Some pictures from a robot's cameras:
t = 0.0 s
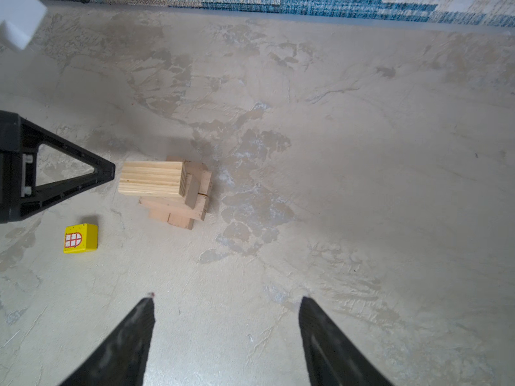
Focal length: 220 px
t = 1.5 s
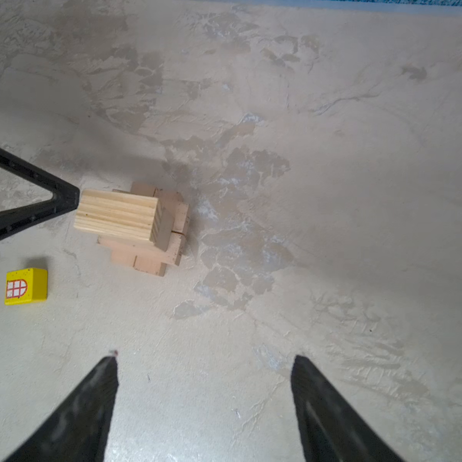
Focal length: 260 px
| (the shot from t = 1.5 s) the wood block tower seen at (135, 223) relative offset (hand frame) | Left by 4.5 cm; up by 0.9 cm; forward by 10.0 cm. |
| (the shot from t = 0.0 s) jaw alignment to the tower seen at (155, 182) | Left by 6.2 cm; up by 0.5 cm. |
